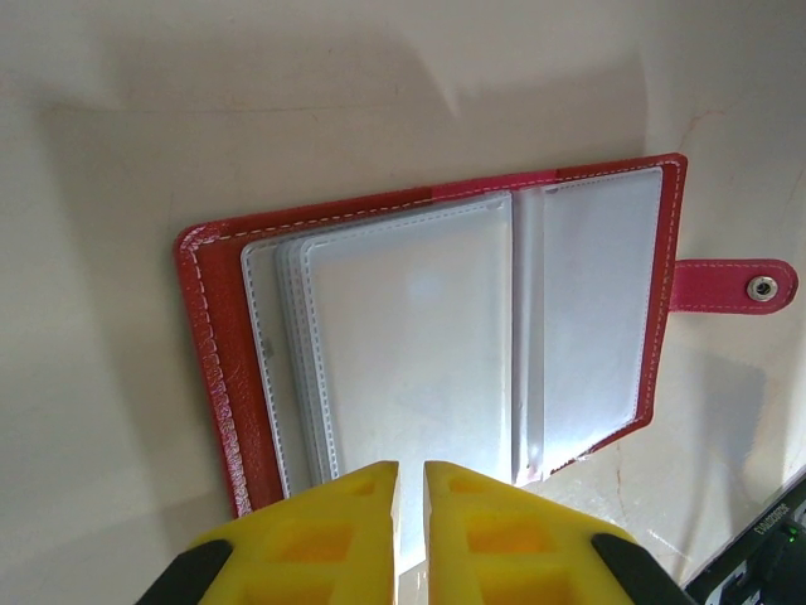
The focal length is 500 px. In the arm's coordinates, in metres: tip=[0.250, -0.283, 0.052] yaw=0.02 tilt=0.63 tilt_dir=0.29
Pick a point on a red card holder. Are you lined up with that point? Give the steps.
Red card holder: pixel (695, 286)
Going straight down, the gripper lands at: (354, 435)
Gap right in the picture ≈ 0.148 m
Gap up in the picture ≈ 0.010 m
Picture right, in the arm's axes = (cos(yaw), sin(yaw)) = (cos(0.02), sin(0.02)) = (1.000, 0.020)
Picture up, in the arm's axes = (-sin(yaw), cos(yaw)) = (-0.020, 1.000)
Move = gap right × picture right + gap up × picture up = 0.148 × (1.000, 0.020) + 0.010 × (-0.020, 1.000) = (0.148, 0.013) m
New position = tip + move = (0.250, -0.283) + (0.148, 0.013) = (0.398, -0.270) m
Distance to move = √(0.148² + 0.013²) = 0.149 m
Lined up (within 0.02 m)? 0.149 ≥ 0.02, so no
